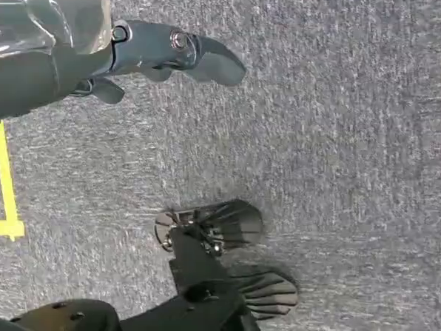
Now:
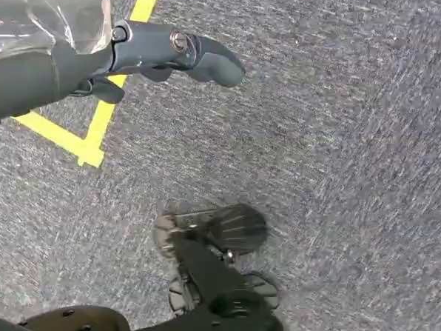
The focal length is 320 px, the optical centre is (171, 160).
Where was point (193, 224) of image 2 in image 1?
[191, 220]
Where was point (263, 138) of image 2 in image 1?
[264, 132]
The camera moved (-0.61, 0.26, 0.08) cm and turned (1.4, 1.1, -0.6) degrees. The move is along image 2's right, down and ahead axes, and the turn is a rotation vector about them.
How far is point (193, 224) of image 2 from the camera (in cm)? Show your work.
Same point in image 1: (191, 220)
Lens distortion: small
With the camera's turn undone = (191, 220) rotated by (-1.4, -1.1, 0.6) degrees = (184, 228)
Parallax in x = 184 − 193 = -9 px, too small to triangulate
Depth by eye ≈ 36.6 cm
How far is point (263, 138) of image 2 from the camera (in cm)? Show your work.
Same point in image 1: (264, 132)
Lens distortion: small
With the camera's turn undone = (264, 132) rotated by (-1.4, -1.1, 0.6) degrees = (257, 141)
Parallax in x = 257 − 263 = -6 px, too small to triangulate
Depth by eye ≈ 34.9 cm
